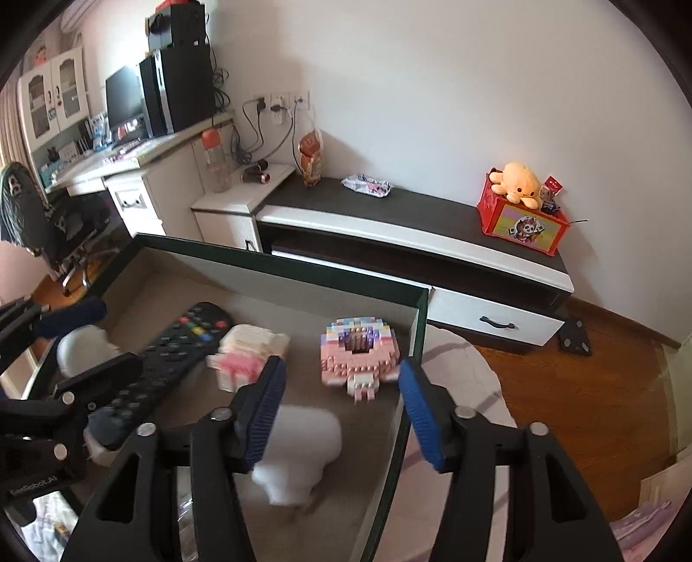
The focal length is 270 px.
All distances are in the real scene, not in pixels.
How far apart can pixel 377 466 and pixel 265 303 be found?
0.154m

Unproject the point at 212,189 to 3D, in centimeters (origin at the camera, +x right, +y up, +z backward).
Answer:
(-53.5, 44.4, -95.4)

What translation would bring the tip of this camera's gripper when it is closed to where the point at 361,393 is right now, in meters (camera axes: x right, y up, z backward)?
(0.011, -0.023, -0.026)

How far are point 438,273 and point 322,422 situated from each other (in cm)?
81.7

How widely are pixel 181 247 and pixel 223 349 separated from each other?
10.8cm

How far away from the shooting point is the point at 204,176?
902mm

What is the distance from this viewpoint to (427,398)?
0.270ft

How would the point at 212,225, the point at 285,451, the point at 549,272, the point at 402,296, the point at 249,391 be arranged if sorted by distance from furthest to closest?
the point at 212,225 → the point at 549,272 → the point at 402,296 → the point at 285,451 → the point at 249,391

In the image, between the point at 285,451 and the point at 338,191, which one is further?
the point at 338,191

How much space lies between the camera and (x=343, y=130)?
0.913 meters

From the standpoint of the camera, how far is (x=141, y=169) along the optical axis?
0.624m

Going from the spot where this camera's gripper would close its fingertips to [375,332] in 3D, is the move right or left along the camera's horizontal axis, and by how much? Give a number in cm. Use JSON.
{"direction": "right", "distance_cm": 2.3}

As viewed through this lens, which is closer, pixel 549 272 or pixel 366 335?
pixel 366 335

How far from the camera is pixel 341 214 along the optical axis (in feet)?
2.894

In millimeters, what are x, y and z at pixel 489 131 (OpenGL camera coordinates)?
(551, 610, -734)

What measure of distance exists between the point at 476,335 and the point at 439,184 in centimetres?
63.4

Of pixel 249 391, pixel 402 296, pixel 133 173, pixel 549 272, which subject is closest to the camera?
pixel 249 391

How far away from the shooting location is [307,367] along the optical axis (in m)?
0.187

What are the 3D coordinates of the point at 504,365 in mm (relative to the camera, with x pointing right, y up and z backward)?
(691, -294, -949)

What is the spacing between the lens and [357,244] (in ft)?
2.966

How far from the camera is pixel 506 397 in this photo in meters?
0.857

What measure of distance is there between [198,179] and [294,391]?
3.431 feet

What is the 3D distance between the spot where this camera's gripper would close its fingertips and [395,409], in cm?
6.3

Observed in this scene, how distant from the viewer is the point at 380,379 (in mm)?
162

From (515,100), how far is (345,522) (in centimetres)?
115.1

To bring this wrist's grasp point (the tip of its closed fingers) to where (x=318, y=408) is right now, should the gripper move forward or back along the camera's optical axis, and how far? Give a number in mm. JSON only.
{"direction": "forward", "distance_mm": 37}

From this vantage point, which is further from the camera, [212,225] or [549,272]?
[212,225]
